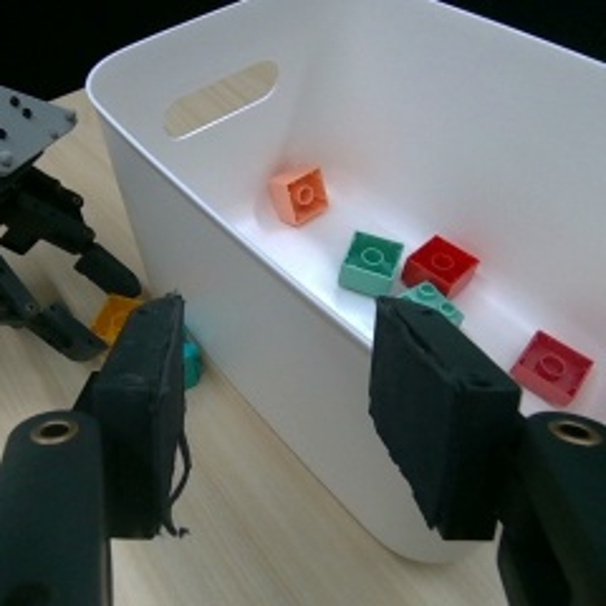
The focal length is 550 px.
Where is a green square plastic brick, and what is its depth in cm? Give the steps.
Pixel: (372, 261)
Endpoints: (347, 257), (395, 273)
Size in the image = √((395 - 347)² + (273 - 257)²) = 51 px
Physical size ≈ 3.3 cm
Distance = focal length × physical size / size in the image = 550 × 3.3 / 51 = 35.6 cm
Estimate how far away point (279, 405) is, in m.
0.254
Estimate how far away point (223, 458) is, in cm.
28.9
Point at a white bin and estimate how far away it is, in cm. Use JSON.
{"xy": [486, 142], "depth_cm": 29.7}
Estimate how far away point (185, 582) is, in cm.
25.2
